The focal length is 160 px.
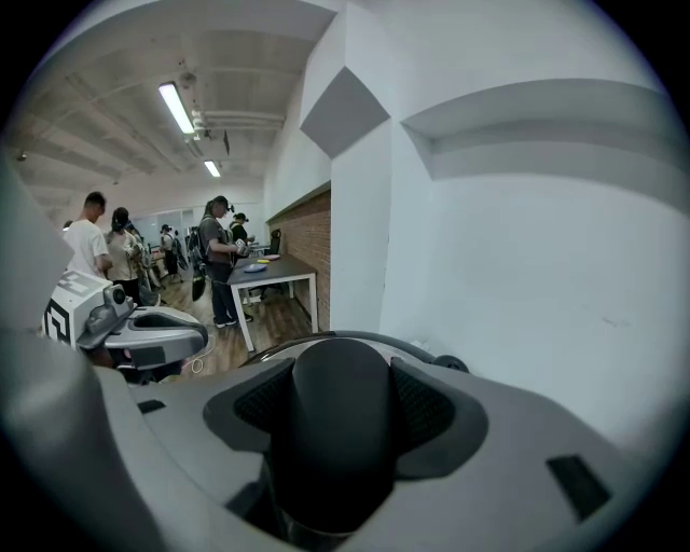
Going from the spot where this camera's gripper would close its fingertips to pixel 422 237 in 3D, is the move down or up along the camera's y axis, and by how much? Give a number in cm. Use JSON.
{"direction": "up", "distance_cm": 19.4}

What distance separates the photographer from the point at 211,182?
3.24 meters

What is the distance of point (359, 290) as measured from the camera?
0.60m

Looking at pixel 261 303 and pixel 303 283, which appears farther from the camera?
pixel 261 303

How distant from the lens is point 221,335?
5.323 ft

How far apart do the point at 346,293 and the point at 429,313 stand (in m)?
0.34

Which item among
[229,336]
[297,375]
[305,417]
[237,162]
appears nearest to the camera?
[305,417]

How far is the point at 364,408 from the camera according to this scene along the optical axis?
0.08 metres

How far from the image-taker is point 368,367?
3.86 inches

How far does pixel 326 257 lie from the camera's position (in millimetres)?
1291

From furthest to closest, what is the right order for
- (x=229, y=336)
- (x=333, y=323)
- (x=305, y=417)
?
1. (x=229, y=336)
2. (x=333, y=323)
3. (x=305, y=417)

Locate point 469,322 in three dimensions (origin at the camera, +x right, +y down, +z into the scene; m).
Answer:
(0.396, 0.137, 0.435)

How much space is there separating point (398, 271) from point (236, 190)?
5.10 m

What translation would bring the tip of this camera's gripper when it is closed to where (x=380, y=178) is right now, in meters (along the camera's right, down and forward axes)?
(0.110, -0.350, 0.320)

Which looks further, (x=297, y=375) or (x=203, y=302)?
(x=203, y=302)

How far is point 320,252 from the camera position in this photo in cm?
137.7

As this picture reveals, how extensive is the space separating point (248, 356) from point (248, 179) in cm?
460.3

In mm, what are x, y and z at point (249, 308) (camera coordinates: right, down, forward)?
(-1454, 444, 2269)

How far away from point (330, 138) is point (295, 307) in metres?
2.16

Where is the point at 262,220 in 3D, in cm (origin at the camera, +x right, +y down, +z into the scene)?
(-239.9, -173.5, 431.4)

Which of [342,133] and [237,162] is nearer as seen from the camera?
[342,133]

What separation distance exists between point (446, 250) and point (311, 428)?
56.6 centimetres

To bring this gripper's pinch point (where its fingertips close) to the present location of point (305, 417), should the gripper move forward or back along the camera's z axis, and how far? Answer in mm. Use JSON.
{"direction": "back", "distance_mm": 32}

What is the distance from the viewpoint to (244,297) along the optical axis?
2.39m

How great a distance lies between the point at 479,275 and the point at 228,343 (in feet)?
7.04

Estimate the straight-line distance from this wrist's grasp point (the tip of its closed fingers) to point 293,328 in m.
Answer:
1.93

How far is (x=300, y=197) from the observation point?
1.30m
